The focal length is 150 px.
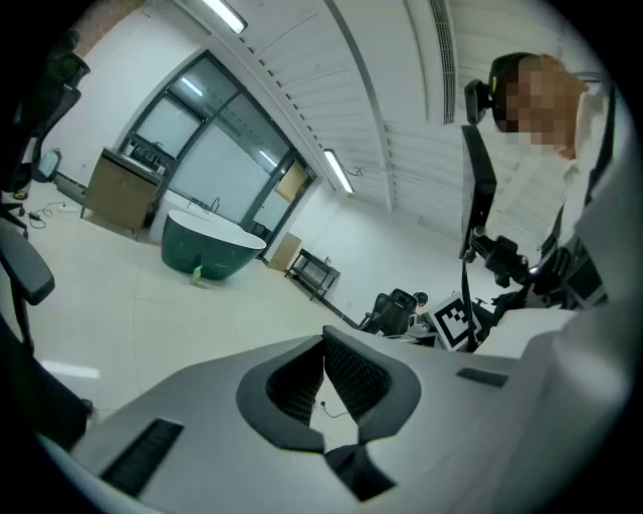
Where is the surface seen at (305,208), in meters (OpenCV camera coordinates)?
(-0.392, -1.103, 3.457)

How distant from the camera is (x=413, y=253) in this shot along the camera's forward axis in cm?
279.8

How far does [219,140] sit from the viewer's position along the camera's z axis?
70.53 inches

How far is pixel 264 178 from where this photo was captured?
2.730 m

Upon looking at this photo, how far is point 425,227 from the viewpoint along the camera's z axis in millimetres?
2801

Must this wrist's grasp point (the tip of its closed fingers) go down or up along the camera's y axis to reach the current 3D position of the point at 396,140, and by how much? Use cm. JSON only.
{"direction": "up", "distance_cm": 163.1}

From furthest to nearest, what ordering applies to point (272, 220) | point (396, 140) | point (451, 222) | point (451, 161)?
point (272, 220) > point (451, 222) > point (396, 140) > point (451, 161)

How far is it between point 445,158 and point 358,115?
4.216 feet

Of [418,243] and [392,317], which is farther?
[418,243]

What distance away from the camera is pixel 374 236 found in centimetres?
326.2

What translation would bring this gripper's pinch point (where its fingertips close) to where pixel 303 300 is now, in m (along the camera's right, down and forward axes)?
(-0.374, 0.840, 2.775)

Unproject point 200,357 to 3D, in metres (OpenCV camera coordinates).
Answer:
(-0.772, 0.651, 0.692)

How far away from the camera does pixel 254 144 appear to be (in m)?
2.239

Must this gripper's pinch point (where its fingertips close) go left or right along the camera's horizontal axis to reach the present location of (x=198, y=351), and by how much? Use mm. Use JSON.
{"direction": "left", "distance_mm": 814}

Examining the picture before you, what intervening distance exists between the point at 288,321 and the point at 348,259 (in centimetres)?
201.2

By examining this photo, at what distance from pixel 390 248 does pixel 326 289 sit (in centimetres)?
167.6

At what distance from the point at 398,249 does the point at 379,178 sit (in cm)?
148.5

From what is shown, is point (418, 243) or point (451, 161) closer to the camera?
point (451, 161)

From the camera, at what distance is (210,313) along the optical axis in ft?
3.626

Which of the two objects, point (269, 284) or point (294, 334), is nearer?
point (294, 334)

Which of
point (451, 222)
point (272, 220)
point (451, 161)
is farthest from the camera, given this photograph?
point (272, 220)

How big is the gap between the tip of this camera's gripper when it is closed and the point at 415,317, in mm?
180

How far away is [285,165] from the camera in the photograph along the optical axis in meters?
2.844

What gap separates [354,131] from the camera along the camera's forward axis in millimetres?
1917

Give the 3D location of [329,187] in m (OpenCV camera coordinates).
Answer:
(0.163, -1.731, 3.658)

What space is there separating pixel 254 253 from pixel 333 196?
2.863 metres

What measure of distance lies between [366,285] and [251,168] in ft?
10.624
